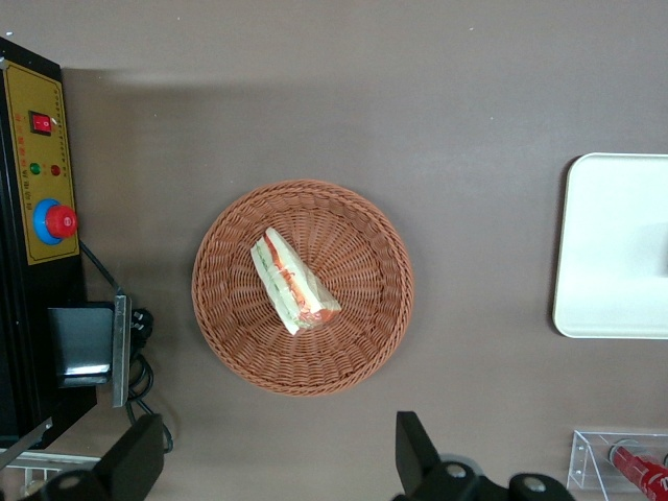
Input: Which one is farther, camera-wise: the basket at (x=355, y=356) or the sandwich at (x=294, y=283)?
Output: The basket is the more distant one.
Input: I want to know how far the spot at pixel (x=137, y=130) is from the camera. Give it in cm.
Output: Somewhere near 55.6 cm.
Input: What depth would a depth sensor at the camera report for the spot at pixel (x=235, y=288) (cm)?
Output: The spot at pixel (x=235, y=288) sits about 57.3 cm away.
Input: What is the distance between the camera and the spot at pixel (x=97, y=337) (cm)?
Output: Roughly 52.3 cm from the viewpoint.
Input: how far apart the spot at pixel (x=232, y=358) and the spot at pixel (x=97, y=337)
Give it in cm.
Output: Roughly 17.4 cm.
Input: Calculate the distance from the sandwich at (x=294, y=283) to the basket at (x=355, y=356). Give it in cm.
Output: Close to 15.8 cm.
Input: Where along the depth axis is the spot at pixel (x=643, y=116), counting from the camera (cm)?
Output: Somewhere near 54.9 cm.
